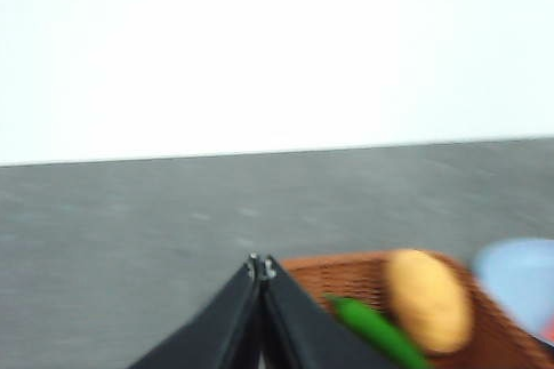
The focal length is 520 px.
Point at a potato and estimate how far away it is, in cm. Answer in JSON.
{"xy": [428, 299], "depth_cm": 42.7}
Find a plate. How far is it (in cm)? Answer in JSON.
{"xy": [535, 277], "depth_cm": 55.8}
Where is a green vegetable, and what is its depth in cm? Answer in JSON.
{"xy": [368, 322], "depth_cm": 43.8}
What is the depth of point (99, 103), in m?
0.761
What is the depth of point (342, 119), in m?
0.854
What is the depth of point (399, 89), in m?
0.848
